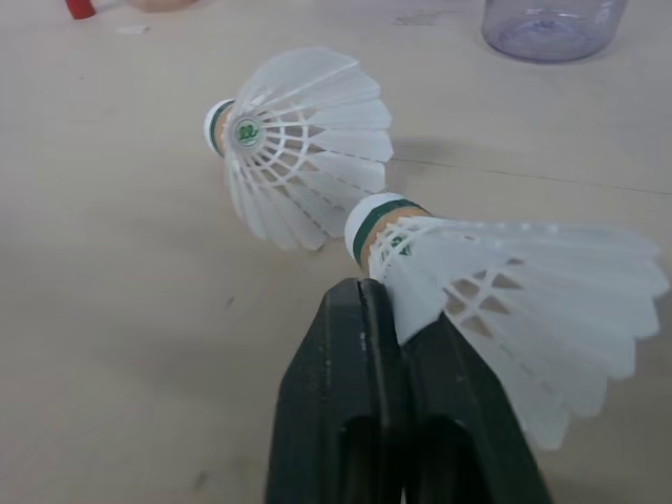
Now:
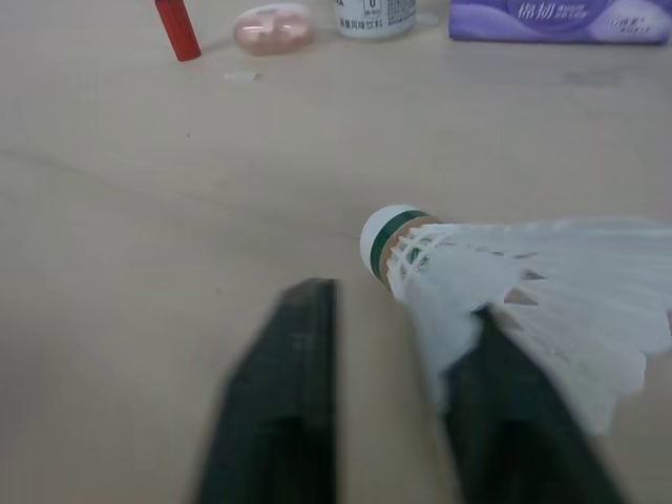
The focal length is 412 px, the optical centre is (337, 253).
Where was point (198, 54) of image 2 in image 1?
[93, 13]
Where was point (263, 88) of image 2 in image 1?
[151, 39]
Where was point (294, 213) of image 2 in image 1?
[165, 127]
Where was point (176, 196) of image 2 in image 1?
[66, 124]
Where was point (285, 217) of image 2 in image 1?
[157, 131]
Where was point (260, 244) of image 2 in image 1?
[134, 149]
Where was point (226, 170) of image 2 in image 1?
[111, 103]
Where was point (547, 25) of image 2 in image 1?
out of view
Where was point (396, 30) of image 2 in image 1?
out of view
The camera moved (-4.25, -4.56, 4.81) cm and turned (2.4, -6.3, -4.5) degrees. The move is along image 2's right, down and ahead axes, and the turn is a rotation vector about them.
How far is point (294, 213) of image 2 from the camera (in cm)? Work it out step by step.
Match in image 1: (165, 127)
Lens distortion: small
Corrected for the turn = (165, 127) rotated by (-2.4, 6.3, 4.5) degrees = (227, 139)
Parallax in y = 139 - 213 = -74 px
Pixels from centre = 139 - 253 = -114 px
Depth = (focal length * move down - pixels from centre * move ahead) / parallax = (412 * (-4.56) - (-114) * 4.81) / (-74) = (-1878.72 - (-548.34)) / (-74) = -1330.38 / (-74) = 18.0 cm
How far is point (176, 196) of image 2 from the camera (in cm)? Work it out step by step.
Match in image 1: (66, 124)
Lens distortion: small
Corrected for the turn = (66, 124) rotated by (-2.4, 6.3, 4.5) degrees = (139, 132)
Parallax in y = 132 - 196 = -64 px
Pixels from centre = 132 - 253 = -121 px
Depth = (focal length * move down - pixels from centre * move ahead) / parallax = (412 * (-4.56) - (-121) * 4.81) / (-64) = (-1878.72 - (-582.01)) / (-64) = -1296.71 / (-64) = 20.3 cm
